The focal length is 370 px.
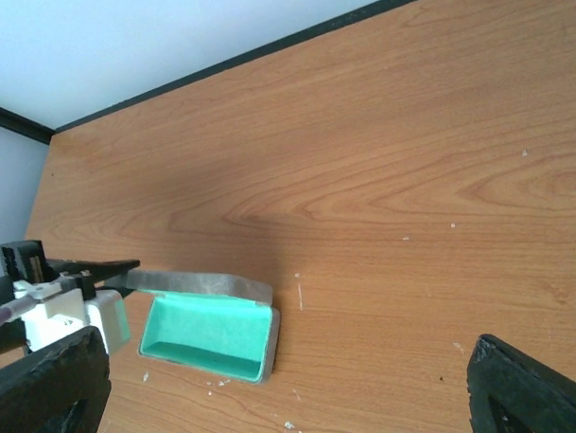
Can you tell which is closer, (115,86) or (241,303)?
(241,303)

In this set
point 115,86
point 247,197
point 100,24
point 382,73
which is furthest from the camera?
point 115,86

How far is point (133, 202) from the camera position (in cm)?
51.2

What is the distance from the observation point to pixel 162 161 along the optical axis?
50.0 centimetres

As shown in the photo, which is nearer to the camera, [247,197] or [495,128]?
[495,128]

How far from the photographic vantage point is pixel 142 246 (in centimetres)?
47.5

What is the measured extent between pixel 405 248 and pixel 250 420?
20.2 cm

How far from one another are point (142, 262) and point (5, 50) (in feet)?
1.27

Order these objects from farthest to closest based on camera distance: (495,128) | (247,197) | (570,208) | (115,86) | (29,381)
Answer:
(115,86), (247,197), (495,128), (570,208), (29,381)

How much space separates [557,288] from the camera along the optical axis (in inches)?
9.08

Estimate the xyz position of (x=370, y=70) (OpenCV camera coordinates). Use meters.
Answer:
(0.078, -0.138, 0.352)

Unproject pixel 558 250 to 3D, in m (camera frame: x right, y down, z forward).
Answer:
(0.173, 0.022, 0.235)

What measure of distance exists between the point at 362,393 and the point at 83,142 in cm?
61.9

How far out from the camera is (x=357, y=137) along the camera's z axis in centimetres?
34.0

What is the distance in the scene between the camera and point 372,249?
304 millimetres

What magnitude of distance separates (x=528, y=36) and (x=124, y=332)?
0.37 m

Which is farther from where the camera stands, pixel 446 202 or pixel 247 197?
pixel 247 197

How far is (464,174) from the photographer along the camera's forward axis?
0.917ft

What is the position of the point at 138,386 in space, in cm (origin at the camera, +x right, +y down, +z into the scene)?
(-16.9, 19.2, 41.2)

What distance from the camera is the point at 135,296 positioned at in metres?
0.46

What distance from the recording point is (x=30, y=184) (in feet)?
2.48

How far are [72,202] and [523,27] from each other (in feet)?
2.12

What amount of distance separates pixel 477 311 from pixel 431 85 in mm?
186
